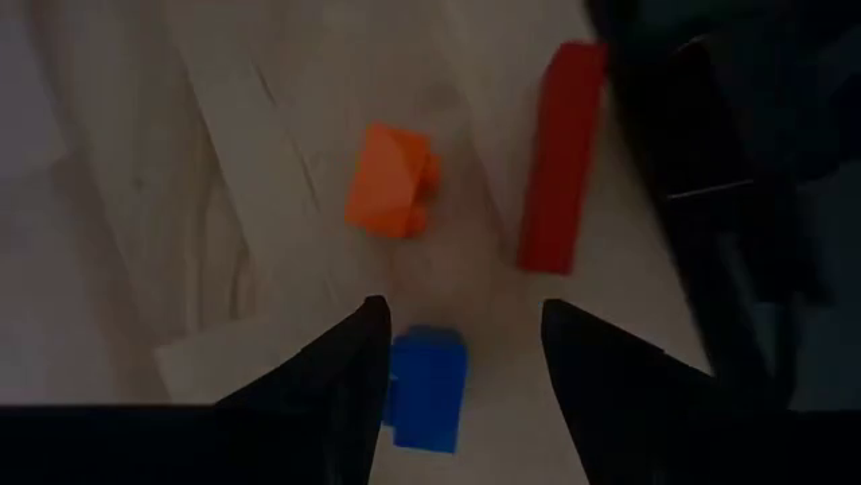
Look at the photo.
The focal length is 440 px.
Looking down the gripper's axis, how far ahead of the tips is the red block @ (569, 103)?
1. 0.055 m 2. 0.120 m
1
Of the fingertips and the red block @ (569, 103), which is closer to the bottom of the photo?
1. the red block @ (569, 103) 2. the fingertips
2
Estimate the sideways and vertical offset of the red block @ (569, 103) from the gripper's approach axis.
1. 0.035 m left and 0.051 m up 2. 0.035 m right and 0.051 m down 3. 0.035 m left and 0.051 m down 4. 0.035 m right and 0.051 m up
4
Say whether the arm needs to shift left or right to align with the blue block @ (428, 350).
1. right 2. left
2
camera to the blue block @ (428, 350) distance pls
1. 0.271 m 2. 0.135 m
2
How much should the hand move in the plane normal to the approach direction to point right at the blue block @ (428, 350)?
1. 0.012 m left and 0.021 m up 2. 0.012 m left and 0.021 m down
2
